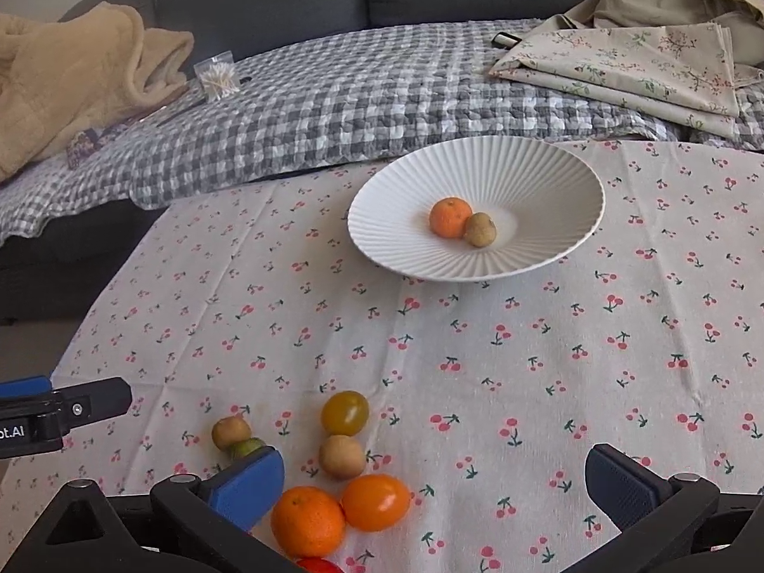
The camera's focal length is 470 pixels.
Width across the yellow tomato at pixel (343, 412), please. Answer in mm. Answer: Roughly 30 millimetres
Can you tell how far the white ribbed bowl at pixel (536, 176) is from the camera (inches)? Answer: Roughly 16.3 inches
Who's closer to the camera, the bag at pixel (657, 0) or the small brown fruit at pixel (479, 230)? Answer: The small brown fruit
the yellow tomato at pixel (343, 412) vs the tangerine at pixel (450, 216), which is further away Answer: The tangerine
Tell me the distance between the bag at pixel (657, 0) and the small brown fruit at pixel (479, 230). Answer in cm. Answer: Roughly 58.9 centimetres
